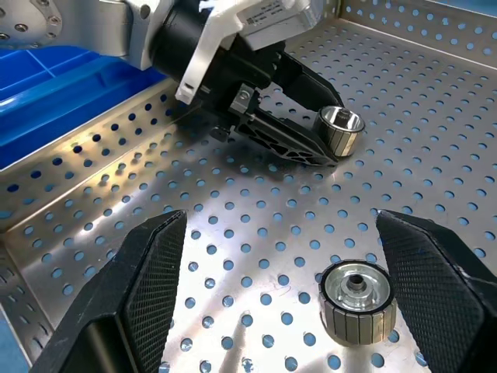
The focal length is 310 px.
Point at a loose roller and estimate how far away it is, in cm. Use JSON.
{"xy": [358, 310], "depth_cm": 14.4}
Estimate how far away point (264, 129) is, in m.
0.196
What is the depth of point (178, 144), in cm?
24.2
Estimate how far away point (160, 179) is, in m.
0.221
